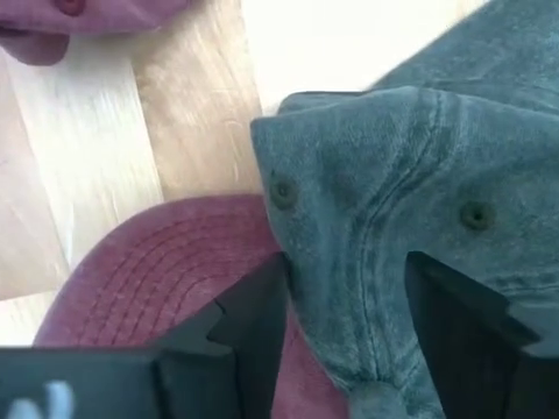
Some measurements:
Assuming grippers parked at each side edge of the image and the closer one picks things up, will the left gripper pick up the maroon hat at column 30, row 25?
yes

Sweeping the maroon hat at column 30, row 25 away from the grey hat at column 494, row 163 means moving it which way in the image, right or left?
left

